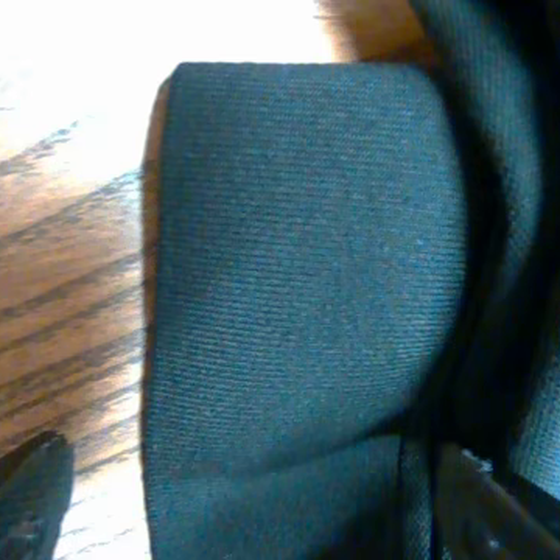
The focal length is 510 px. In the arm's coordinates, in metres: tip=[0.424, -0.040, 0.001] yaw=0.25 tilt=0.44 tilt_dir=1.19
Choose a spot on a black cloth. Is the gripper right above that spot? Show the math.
Black cloth: pixel (455, 271)
Going straight down, the gripper lands at: (253, 459)
Error right in the picture ≈ 0.032 m
Error up in the picture ≈ 0.037 m
Picture right, in the arm's axes = (cos(yaw), sin(yaw)) = (cos(0.25), sin(0.25)) = (0.969, 0.247)
Picture up, in the arm's axes = (-sin(yaw), cos(yaw)) = (-0.247, 0.969)
Move = error right × picture right + error up × picture up = 0.032 × (0.969, 0.247) + 0.037 × (-0.247, 0.969) = (0.022, 0.044) m
Goal = tip + move = (0.424, -0.040) + (0.022, 0.044) = (0.446, 0.004) m
Distance to move = √(0.022² + 0.044²) = 0.049 m
Lined up (within 0.02 m)? 0.049 ≥ 0.02, so no
